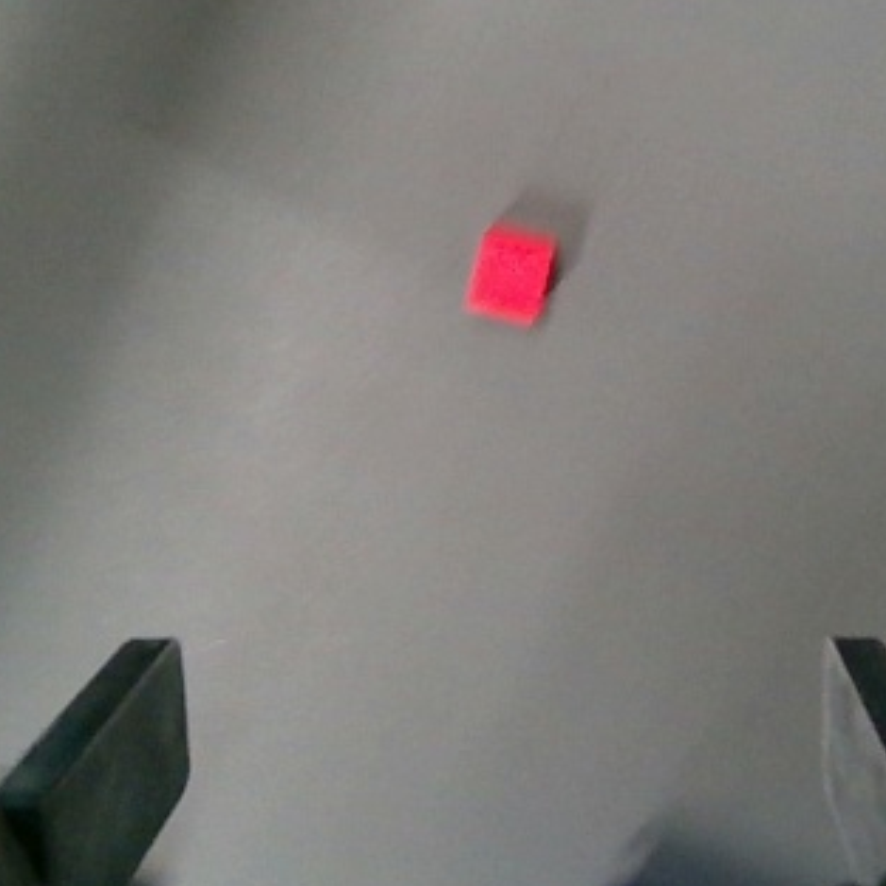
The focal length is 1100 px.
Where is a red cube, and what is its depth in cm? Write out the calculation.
Position in the image: (513, 264)
Opposite edges: (501, 318), (523, 230)
Size in pixels = √((523 − 501)² + (318 − 230)²) = 91 px
Actual size ≈ 4.5 cm
Distance from the camera = focal length × actual size ÷ size in pixels = 1100 × 4.5 ÷ 91 = 54.4 cm
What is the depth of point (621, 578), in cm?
62.6
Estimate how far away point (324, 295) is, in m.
0.591
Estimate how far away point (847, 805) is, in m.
0.136
